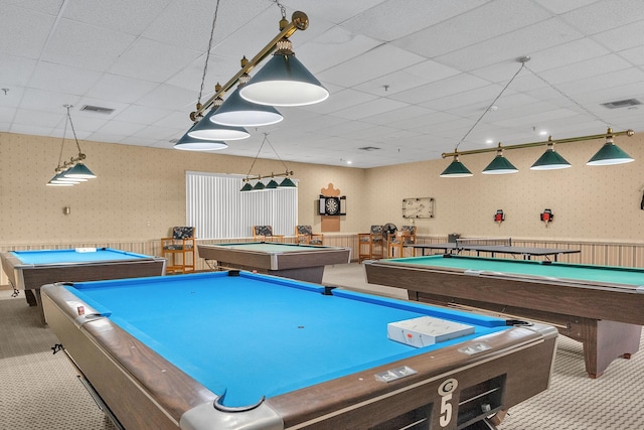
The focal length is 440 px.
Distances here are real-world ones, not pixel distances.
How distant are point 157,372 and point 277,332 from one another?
23.5 inches

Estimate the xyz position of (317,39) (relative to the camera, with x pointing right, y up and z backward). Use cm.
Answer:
(-4, 148, -369)

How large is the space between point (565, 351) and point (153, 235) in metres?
7.77

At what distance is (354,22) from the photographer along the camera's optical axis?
3.38 meters

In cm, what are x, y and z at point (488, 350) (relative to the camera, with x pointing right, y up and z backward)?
(57, -47, -150)

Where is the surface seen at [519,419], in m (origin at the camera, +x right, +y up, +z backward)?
(1.26, -1.30, -2.78)

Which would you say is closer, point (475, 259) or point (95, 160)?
point (475, 259)

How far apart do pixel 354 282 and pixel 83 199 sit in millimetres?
5403

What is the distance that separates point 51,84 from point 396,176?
8841 millimetres

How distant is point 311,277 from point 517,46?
3.90 m

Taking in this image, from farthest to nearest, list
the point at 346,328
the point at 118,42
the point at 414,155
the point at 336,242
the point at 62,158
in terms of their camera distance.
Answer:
the point at 336,242, the point at 414,155, the point at 62,158, the point at 118,42, the point at 346,328

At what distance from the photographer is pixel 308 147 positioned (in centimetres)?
912

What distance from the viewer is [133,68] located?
4328mm

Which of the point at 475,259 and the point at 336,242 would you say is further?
the point at 336,242

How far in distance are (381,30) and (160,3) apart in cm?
168

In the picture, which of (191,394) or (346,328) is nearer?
(191,394)

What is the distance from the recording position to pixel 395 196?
476 inches

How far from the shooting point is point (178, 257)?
9391mm

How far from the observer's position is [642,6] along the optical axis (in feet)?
10.1

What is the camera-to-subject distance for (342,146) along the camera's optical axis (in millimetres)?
8977

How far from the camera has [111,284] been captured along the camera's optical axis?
3.07 meters

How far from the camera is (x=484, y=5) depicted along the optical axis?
311 centimetres

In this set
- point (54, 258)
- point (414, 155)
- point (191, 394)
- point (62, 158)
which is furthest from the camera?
point (414, 155)
